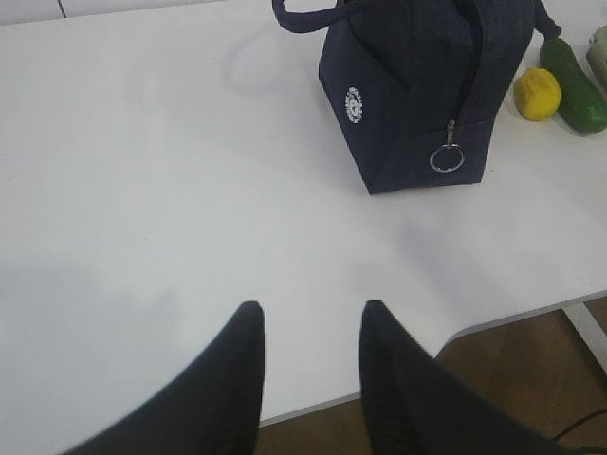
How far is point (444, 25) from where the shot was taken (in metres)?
0.32

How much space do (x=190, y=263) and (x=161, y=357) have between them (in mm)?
76

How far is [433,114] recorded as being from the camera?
35.8cm

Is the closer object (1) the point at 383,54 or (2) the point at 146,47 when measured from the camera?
(1) the point at 383,54

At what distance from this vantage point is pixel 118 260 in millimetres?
371

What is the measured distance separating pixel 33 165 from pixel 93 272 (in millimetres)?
135

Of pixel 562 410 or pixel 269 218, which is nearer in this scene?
pixel 269 218

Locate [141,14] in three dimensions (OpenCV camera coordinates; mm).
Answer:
(-198, -242, 575)

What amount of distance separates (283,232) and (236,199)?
54 millimetres

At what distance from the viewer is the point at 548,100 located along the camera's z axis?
1.548 ft

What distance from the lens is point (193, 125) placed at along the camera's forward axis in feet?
1.52

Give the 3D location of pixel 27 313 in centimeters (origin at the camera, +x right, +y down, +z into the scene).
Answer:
(-20.0, 7.3, 34.2)

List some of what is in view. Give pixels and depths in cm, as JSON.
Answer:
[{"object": "lunch bag", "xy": [417, 85], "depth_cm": 34.4}]

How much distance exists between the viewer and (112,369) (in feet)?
1.05

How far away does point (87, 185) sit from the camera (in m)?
0.41

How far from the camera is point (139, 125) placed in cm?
46.1

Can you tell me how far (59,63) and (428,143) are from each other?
1.326ft

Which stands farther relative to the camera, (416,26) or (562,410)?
(562,410)
